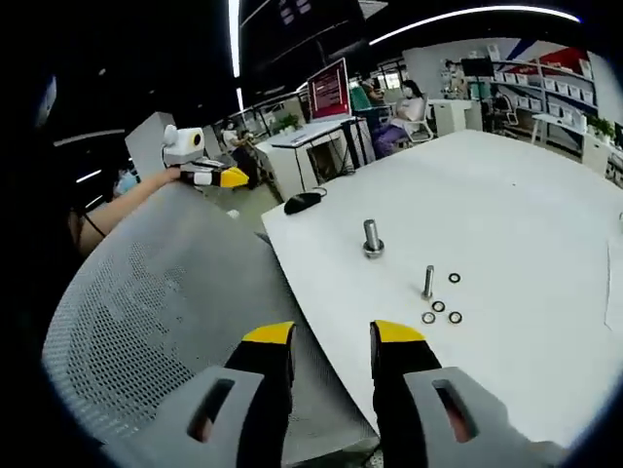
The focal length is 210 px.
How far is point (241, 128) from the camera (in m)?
4.276
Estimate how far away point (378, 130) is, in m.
2.192
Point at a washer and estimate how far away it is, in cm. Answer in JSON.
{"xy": [429, 317], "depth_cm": 22.4}
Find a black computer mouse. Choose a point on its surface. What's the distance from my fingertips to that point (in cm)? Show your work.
Where the fingertips would meet: pixel (343, 316), depth: about 12.8 cm
Black computer mouse: pixel (299, 202), depth: about 56.9 cm
Ahead = object depth - fingertip depth = 56.9 - 12.8 = 44.1 cm
Right of the fingertips: about -8.6 cm
Down from the fingertips: about -13.9 cm
Distance = sqrt(ahead^2 + right^2 + down^2) = sqrt(44.1^2 + (-8.6)^2 + (-13.9)^2) = 47.0 cm
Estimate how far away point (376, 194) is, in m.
0.524
